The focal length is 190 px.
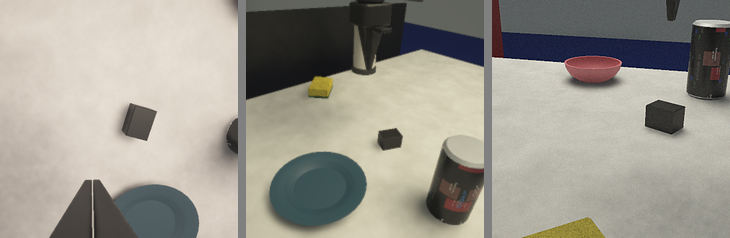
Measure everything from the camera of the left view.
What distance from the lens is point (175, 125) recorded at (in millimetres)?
293

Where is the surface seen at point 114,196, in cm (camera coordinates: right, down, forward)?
(-0.9, 12.3, 29.9)

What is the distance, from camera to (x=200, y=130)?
11.86 inches

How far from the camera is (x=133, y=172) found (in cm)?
29.7

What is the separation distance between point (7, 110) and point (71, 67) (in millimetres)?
110

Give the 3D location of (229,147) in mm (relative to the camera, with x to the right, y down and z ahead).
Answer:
(164, 44, 310)

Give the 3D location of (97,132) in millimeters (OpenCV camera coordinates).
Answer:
(-33, 20, 275)

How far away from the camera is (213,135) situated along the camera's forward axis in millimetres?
307

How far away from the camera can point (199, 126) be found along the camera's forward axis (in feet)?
0.984

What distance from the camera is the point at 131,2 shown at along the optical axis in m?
0.249

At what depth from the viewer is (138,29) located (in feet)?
0.844

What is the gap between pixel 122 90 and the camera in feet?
0.884

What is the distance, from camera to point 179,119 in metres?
0.293
